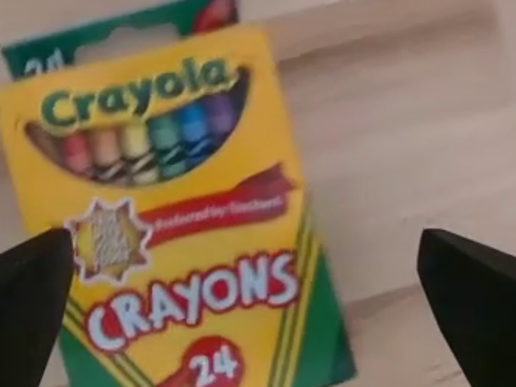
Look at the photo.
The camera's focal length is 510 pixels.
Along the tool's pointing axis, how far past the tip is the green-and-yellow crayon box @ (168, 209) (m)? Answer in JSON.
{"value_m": 0.014}
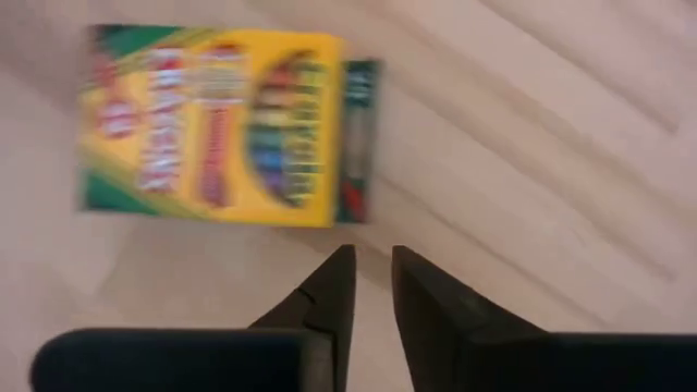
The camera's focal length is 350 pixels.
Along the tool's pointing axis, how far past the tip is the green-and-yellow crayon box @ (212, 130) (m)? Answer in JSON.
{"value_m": 0.034}
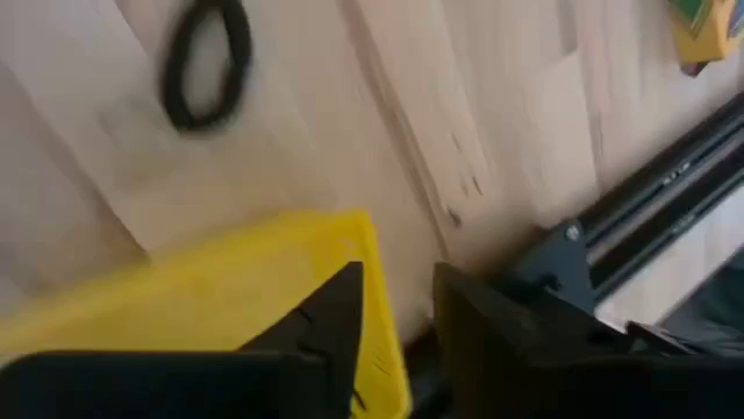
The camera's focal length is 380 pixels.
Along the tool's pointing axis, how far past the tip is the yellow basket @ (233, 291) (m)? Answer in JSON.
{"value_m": 0.068}
